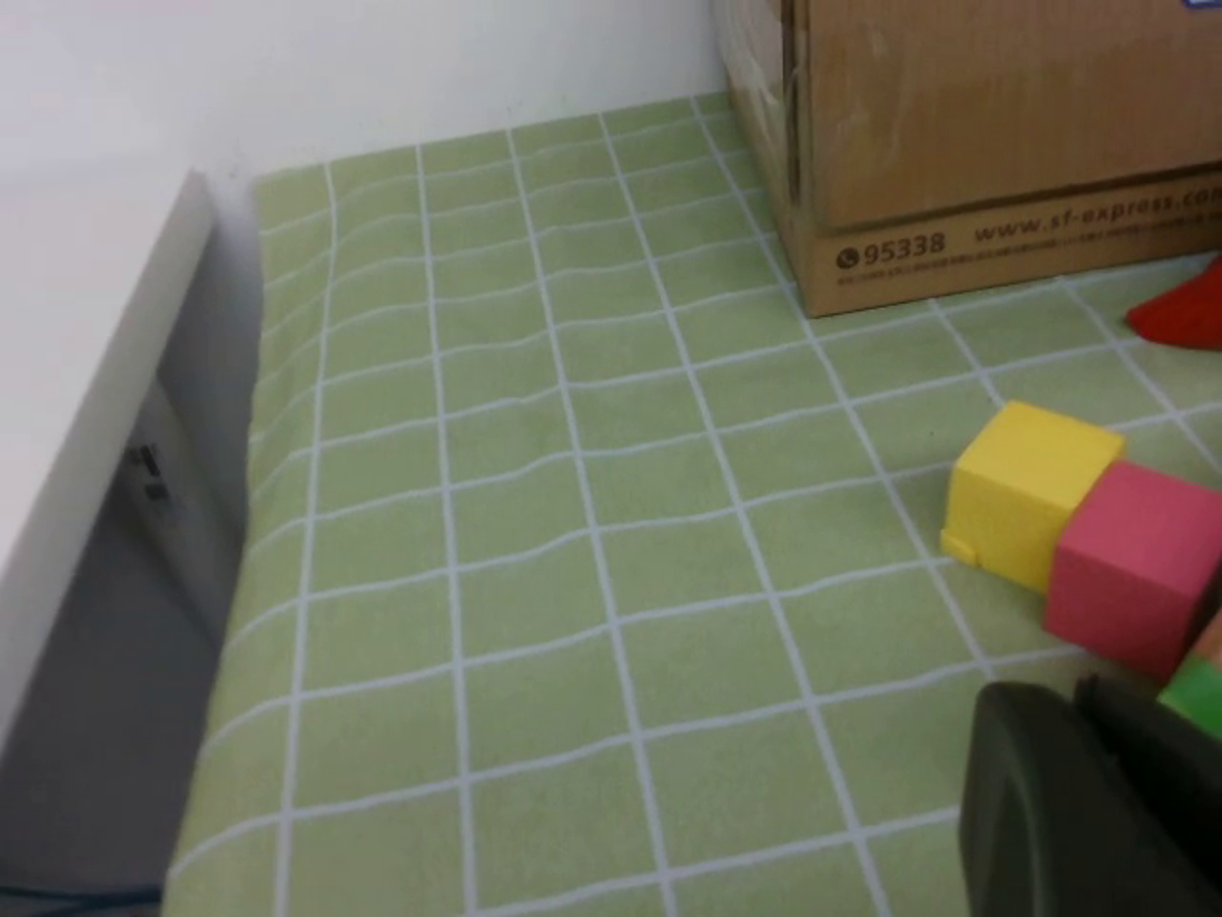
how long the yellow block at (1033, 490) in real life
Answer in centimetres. 5.0 cm
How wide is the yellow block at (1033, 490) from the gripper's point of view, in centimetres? 3.5 cm
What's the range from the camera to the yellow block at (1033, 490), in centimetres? 32.0 cm
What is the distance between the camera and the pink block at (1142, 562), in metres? 0.294 m
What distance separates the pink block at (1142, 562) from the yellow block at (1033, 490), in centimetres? 3.6 cm
